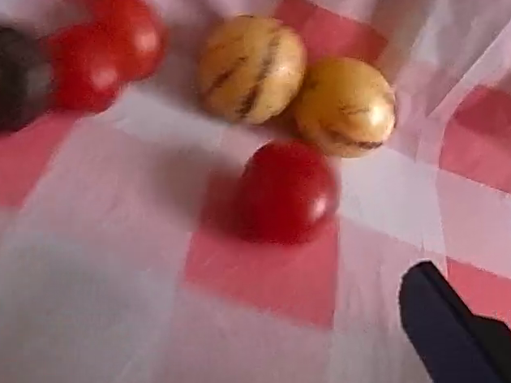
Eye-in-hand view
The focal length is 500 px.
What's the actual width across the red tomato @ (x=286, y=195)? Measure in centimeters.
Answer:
3.6 cm.
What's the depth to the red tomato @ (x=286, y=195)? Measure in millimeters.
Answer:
165 mm.
